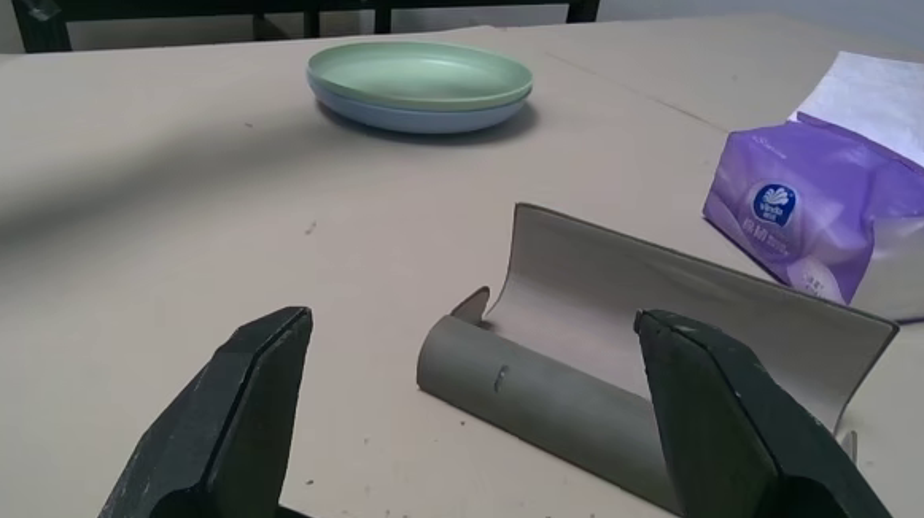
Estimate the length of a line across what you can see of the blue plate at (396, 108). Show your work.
Physical size ≈ 14.7 cm
Endpoints: (318, 101), (506, 119)
Apparent size = √((506 − 318)² + (119 − 101)²) = 189 px
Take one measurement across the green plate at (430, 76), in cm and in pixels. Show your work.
Physical size ≈ 18.6 cm
Endpoints: (308, 69), (531, 82)
Apparent size = √((531 − 308)² + (82 − 69)²) = 223 px
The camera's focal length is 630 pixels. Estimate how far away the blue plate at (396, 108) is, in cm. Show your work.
Distance from the camera = focal length × physical size / apparent size = 630 × 14.7 / 189 = 49.0 cm
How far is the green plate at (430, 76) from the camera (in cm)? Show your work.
Distance from the camera = focal length × physical size / apparent size = 630 × 18.6 / 223 = 52.5 cm
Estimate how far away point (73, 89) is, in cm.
49.8
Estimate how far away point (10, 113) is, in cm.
44.3
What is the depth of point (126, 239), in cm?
31.9
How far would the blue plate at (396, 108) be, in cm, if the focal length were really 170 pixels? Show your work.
Distance from the camera = focal length × physical size / apparent size = 170 × 14.7 / 189 = 13.2 cm
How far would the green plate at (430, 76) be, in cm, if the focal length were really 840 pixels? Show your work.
Distance from the camera = focal length × physical size / apparent size = 840 × 18.6 / 223 = 70.1 cm
